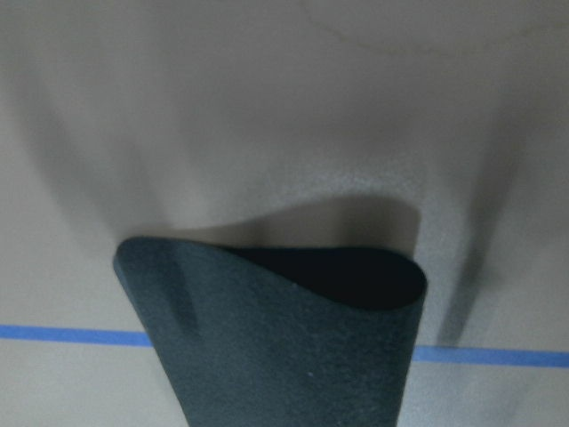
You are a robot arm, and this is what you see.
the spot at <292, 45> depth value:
8.7 centimeters
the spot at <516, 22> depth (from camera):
8.0 centimeters
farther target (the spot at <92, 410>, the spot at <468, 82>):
The spot at <92, 410>
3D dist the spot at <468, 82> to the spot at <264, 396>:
12.5 centimeters
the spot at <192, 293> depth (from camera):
13.5 centimeters
